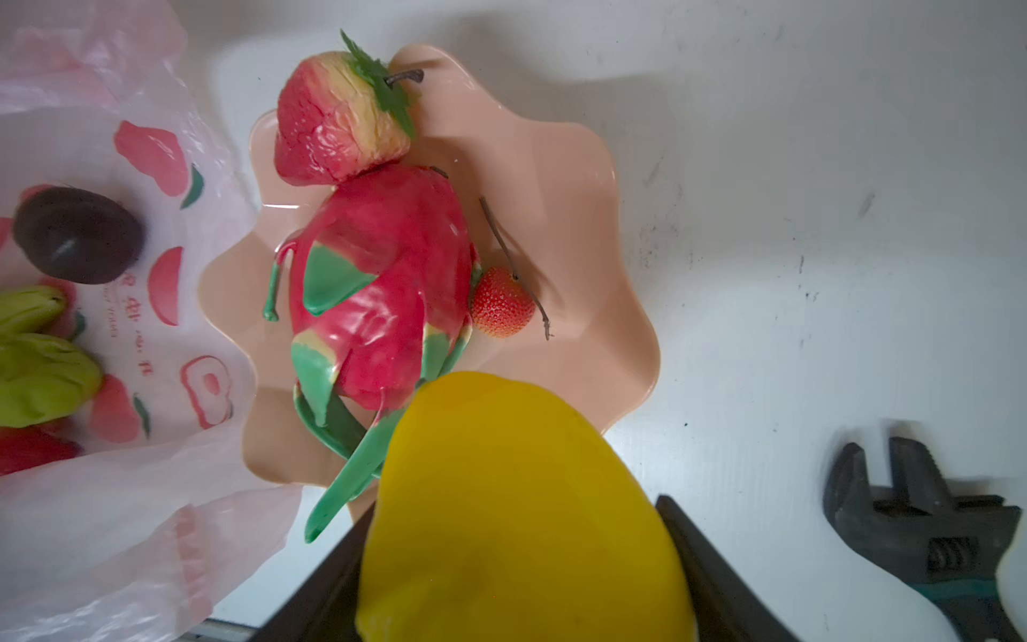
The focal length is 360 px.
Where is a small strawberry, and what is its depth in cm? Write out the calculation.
Location: (499, 304)
Endpoints: (475, 329), (520, 283)
Size in the image = √((520 - 475)² + (329 - 283)²) = 64 px
True size ≈ 3.7 cm
Distance from the camera = focal length · true size / size in the image = 360 · 3.7 / 64 = 20.8 cm
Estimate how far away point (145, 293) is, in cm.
29.0
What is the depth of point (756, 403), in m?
0.224
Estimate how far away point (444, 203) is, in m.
0.193
